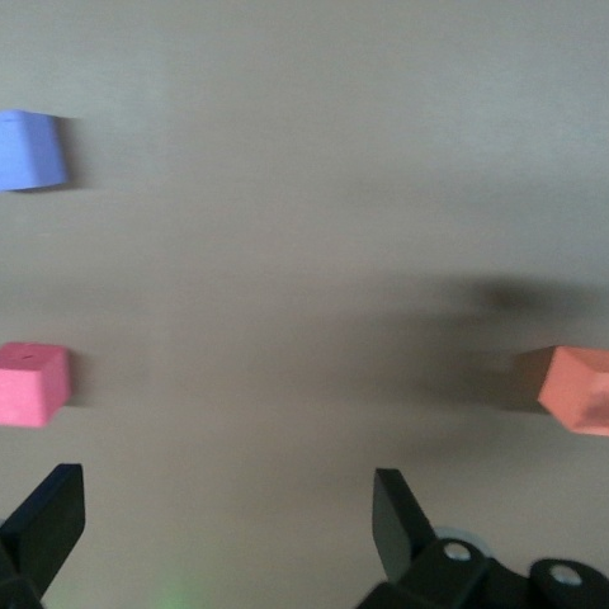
How far must the arm move sideways so the gripper is aligned with the purple-blue block at x=4, y=151 (cm)? Roughly is fine. Use signs: + is left.
Answer: +19
Determine how far the end effector tips are from the orange block at x=593, y=386. Measure in cm. Roughly is fine.
Answer: 41
Along the gripper's pointing direction, would the purple-blue block at x=4, y=151 lie beyond a 20 centimeters advance? Return a boolean.
Answer: true
